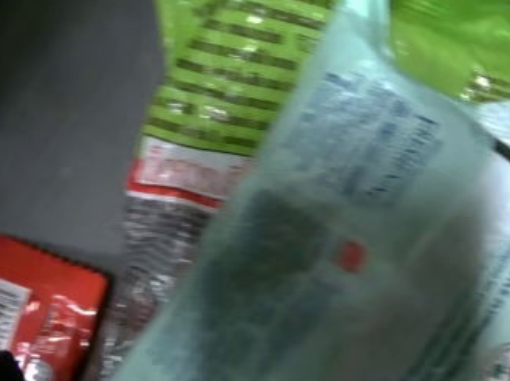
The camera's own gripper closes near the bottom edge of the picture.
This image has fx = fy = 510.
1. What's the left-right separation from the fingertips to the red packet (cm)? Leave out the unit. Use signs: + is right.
-6.4
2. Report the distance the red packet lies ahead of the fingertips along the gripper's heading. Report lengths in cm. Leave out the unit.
3.9
